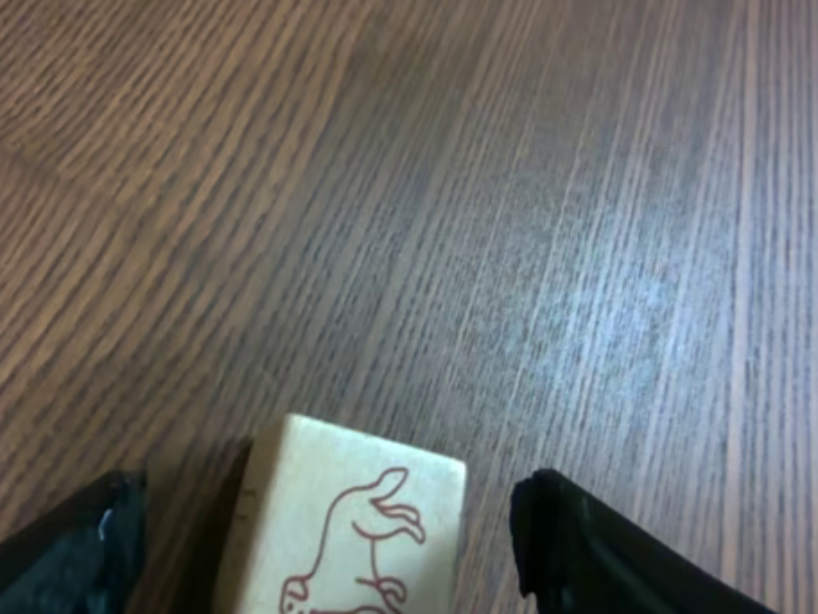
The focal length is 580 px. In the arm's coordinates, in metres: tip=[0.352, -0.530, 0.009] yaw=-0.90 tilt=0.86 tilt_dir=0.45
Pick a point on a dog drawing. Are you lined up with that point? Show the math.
Dog drawing: at (366, 519)
Where the gripper would land if lowered vertically: (329, 499)
Gap right in the picture ≈ 0.001 m
Gap up in the picture ≈ -0.003 m
Picture right, in the arm's axes = (cos(yaw), sin(yaw)) = (cos(-0.90), sin(-0.90)) = (0.622, -0.783)
Picture up, in the arm's axes = (-sin(yaw), cos(yaw)) = (0.783, 0.622)
Move = gap right · picture right + gap up · picture up = 0.001 · (0.622, -0.783) + (-0.003) · (0.783, 0.622) = (-0.002, -0.003) m
Goal = tip + move = (0.352, -0.530) + (-0.002, -0.003) = (0.350, -0.533) m
Length of the move = √((-0.002)² + (-0.003)²) = 0.004 m
Lined up (within 0.02 m)? 0.004 < 0.02, so yes
